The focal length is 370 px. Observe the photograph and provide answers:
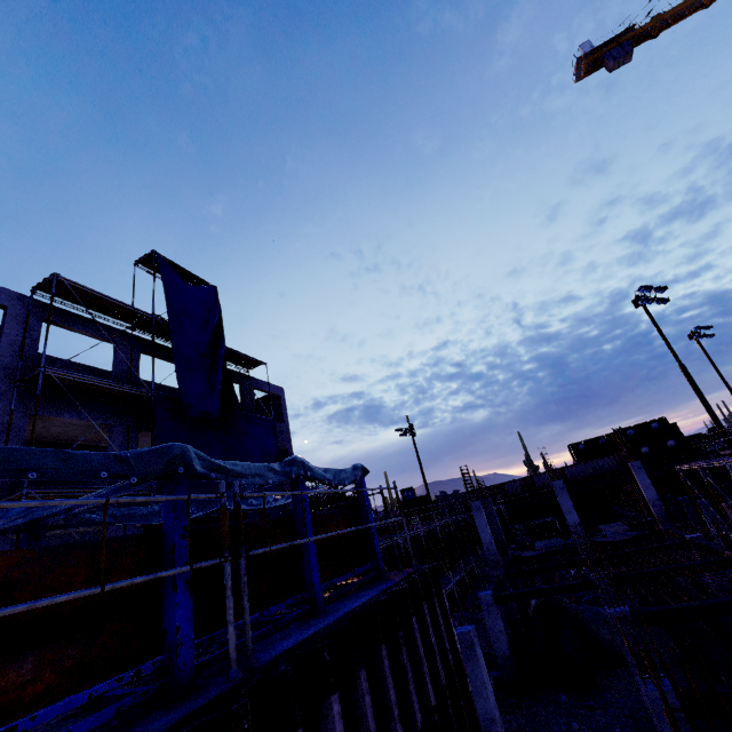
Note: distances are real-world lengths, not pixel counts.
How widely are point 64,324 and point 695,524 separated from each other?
4656cm

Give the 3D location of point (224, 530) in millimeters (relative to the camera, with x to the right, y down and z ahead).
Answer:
(-1177, 1367, 3049)

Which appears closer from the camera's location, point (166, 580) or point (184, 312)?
point (166, 580)

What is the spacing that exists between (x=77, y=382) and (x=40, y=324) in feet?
10.1

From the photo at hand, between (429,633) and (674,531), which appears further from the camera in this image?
(674,531)

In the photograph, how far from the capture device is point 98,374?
19766mm

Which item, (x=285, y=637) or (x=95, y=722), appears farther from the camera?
(x=285, y=637)

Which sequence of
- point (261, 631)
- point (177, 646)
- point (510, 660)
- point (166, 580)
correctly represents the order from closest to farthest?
point (177, 646) < point (166, 580) < point (261, 631) < point (510, 660)

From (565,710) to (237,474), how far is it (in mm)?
23055

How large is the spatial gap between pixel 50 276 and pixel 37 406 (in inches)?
213

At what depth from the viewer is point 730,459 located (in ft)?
58.3

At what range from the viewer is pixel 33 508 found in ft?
12.5

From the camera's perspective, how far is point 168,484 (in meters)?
3.18

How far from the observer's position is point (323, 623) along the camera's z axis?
12.3 ft

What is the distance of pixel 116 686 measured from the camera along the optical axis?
232 centimetres

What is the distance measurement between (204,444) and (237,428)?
2475 millimetres

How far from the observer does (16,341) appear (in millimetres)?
13359

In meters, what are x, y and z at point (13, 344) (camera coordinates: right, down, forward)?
(-12.75, -0.76, 13.23)

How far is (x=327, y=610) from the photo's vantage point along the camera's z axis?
4.39 meters

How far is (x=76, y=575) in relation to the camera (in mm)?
2436

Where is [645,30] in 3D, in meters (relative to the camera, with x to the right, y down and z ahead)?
(33.81, -40.59, 44.25)

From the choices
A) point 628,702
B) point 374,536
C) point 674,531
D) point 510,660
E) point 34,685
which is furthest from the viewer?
point 674,531

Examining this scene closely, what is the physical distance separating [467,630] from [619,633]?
15.2 feet
